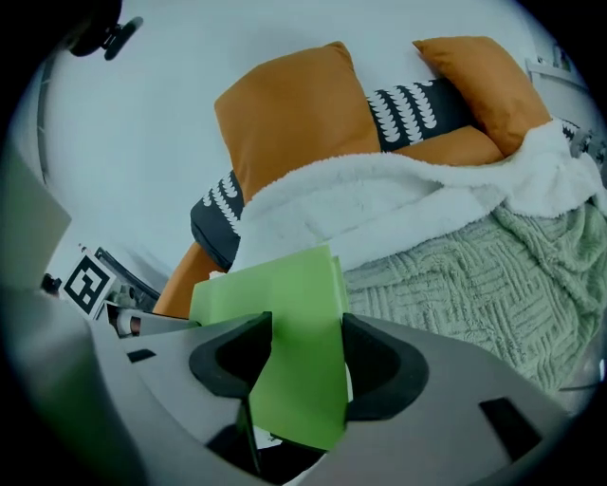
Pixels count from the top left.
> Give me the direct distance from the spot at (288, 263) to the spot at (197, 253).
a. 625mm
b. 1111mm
a.
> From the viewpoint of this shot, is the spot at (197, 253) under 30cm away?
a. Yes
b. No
b.
